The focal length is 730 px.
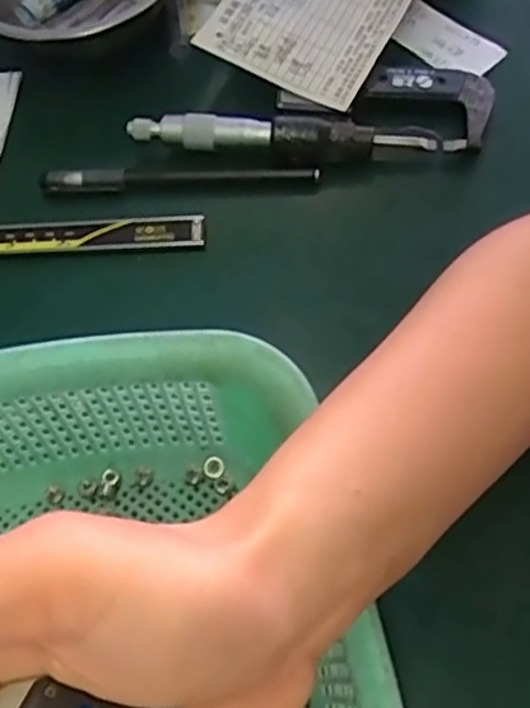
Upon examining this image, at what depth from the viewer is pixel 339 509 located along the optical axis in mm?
184

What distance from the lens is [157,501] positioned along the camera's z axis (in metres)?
0.30

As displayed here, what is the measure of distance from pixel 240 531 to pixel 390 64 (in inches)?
11.35

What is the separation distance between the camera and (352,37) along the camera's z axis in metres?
0.37

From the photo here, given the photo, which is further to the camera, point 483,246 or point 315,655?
point 483,246

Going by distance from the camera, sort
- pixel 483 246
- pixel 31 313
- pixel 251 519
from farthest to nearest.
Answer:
pixel 31 313 > pixel 483 246 > pixel 251 519

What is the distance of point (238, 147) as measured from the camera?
1.187ft

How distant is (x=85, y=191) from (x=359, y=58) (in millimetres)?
155

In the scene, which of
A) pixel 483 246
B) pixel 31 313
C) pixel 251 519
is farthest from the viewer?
pixel 31 313

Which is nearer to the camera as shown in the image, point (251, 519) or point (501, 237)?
point (251, 519)

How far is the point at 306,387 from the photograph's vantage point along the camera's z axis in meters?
0.25

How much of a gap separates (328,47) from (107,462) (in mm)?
232

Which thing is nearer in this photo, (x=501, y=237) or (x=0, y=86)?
(x=501, y=237)

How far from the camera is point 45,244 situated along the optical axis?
14.04 inches

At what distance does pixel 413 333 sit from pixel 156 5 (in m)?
0.27

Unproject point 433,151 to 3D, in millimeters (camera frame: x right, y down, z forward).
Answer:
(84, -101, 361)

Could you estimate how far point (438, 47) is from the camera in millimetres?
391

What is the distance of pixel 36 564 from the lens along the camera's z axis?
141 mm

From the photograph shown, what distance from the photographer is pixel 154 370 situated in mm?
259

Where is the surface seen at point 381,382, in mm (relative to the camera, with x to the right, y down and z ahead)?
(34, 8, 214)

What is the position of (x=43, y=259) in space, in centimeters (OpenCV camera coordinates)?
(-10.9, -4.6, 35.6)

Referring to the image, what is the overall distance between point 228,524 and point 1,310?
218mm

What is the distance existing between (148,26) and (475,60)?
0.587 feet
